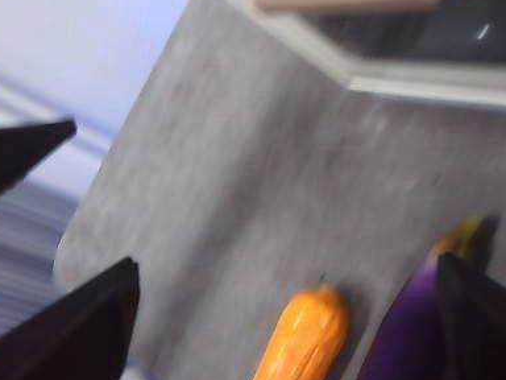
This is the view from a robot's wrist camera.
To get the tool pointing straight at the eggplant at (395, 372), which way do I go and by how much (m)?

right 0.063 metres and down 0.187 metres

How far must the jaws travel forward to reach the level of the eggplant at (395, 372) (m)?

0.171 metres

